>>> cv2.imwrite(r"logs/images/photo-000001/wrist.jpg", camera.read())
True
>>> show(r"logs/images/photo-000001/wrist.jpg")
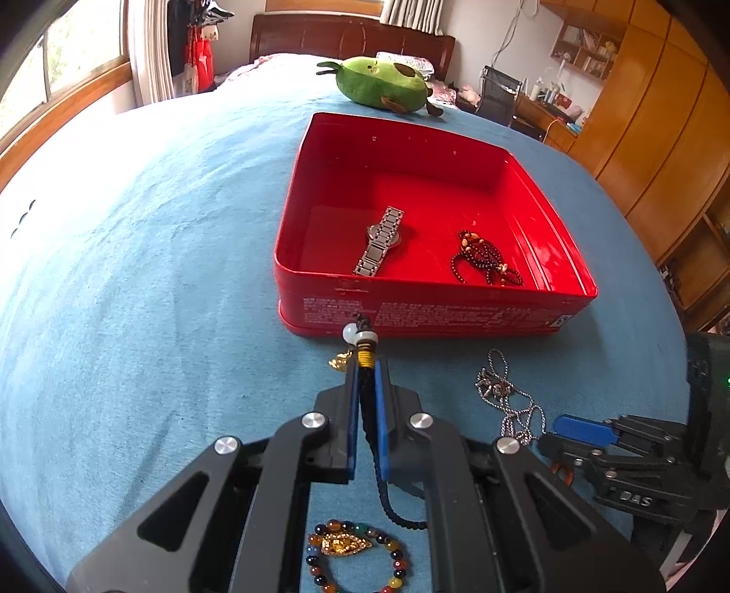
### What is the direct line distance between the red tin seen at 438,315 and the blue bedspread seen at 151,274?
230 mm.

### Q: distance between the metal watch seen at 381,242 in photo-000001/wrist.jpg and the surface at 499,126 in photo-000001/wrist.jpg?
613 mm.

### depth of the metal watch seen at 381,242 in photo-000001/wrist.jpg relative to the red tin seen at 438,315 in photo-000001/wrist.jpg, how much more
62 mm.

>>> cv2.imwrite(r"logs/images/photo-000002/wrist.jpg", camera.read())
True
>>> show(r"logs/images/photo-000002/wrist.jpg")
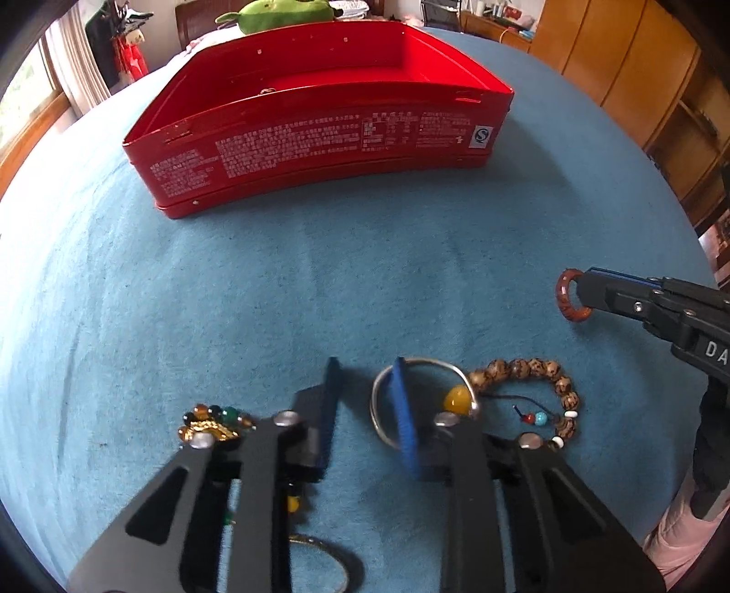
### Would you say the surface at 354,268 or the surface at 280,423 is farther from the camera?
The surface at 354,268.

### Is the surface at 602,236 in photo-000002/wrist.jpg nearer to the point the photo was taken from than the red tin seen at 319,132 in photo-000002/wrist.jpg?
No.

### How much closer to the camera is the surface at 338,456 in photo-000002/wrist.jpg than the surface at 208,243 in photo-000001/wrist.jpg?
108 mm.

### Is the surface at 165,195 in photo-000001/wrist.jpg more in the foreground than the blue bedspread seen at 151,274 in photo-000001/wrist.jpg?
No.

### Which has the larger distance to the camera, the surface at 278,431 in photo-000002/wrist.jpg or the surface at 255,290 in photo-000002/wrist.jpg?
The surface at 255,290 in photo-000002/wrist.jpg.

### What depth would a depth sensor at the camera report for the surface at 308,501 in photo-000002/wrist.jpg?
95 mm.

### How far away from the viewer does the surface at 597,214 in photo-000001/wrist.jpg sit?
426 mm.

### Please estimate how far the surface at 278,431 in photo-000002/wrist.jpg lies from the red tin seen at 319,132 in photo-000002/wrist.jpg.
138 mm.

